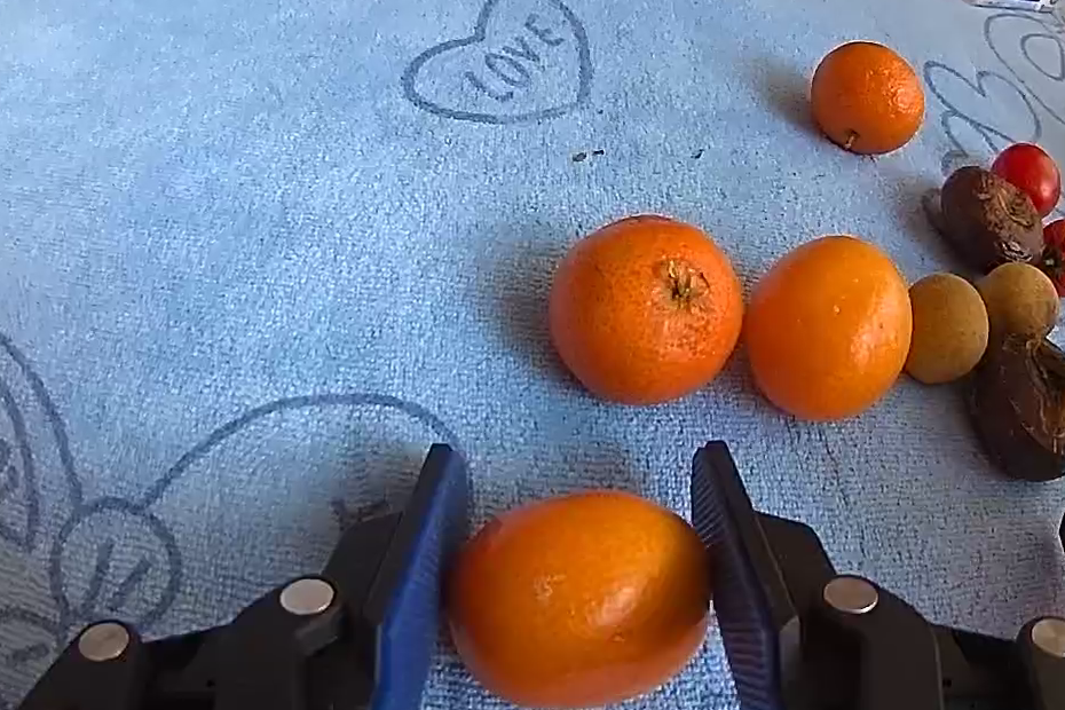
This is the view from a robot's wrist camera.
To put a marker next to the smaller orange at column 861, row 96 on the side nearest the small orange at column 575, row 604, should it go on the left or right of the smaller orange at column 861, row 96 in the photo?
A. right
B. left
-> B
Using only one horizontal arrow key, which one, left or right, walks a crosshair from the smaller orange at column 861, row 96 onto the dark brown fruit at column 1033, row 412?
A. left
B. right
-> B
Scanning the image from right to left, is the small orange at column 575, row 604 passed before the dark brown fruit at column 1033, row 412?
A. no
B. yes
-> A
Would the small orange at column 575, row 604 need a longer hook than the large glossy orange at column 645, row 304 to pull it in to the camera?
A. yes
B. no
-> B
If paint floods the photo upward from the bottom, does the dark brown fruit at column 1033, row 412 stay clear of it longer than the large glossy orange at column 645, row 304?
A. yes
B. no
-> B
